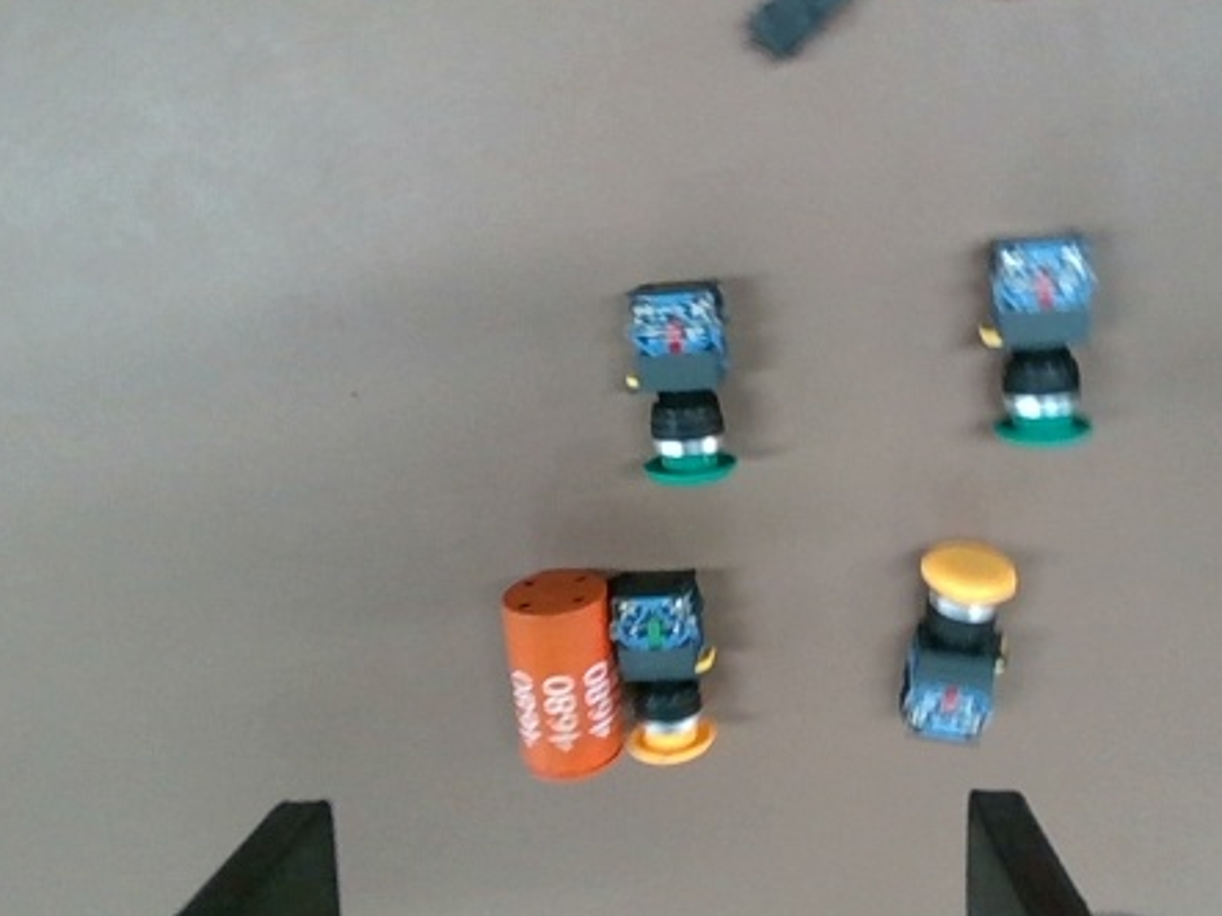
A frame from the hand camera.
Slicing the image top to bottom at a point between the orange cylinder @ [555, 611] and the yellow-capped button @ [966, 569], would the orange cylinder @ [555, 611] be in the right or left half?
Left
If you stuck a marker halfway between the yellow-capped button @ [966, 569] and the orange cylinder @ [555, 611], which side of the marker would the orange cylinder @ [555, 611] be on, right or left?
Left
